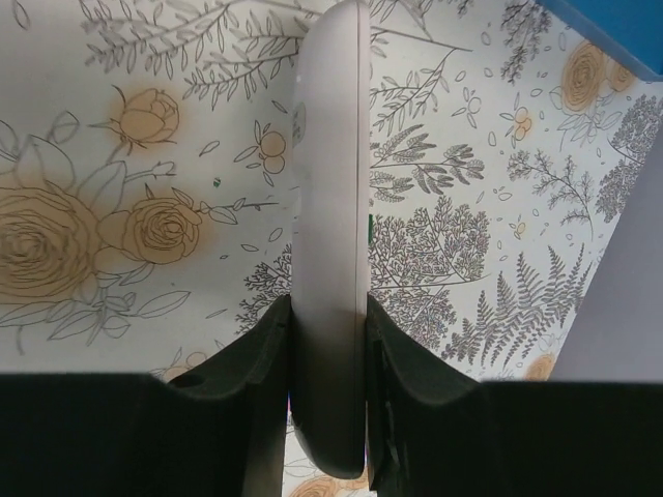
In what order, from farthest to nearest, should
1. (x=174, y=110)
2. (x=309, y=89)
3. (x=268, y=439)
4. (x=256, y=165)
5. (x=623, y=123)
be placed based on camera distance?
(x=623, y=123)
(x=256, y=165)
(x=174, y=110)
(x=309, y=89)
(x=268, y=439)

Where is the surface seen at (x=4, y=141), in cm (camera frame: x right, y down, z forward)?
(-9.5, -3.2, 11.7)

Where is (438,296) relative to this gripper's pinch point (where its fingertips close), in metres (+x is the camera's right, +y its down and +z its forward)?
(0.065, 0.007, 0.092)

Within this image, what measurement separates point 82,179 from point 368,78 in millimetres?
96

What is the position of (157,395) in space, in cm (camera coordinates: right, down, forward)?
(-1.6, 1.3, 3.8)

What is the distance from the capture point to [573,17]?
199 millimetres

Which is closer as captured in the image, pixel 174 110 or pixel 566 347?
pixel 174 110

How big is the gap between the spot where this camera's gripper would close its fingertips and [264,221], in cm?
4.6

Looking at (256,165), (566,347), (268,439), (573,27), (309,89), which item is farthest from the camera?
(566,347)

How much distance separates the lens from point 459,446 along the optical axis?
43 mm

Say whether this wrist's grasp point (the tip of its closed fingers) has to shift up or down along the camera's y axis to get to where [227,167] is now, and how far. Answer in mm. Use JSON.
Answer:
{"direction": "up", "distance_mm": 51}

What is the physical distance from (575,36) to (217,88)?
0.639 ft

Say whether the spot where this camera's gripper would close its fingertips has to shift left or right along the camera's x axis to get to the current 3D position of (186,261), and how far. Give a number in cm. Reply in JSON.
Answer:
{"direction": "left", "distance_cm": 5.5}

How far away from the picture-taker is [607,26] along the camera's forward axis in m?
0.206

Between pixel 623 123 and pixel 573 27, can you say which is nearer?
pixel 573 27

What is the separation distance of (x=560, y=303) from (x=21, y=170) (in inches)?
13.59

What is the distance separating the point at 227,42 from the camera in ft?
0.446

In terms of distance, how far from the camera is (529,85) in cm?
21.2

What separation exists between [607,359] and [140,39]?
1.397 feet

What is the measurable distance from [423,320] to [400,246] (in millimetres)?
57

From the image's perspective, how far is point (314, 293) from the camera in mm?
115

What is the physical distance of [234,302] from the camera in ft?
0.574

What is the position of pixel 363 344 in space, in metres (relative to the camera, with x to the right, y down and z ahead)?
(0.009, 0.026, 0.116)

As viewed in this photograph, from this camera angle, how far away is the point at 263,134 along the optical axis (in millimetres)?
153

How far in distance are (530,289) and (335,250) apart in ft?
0.749

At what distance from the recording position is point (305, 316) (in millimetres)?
116

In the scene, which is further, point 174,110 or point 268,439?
point 174,110
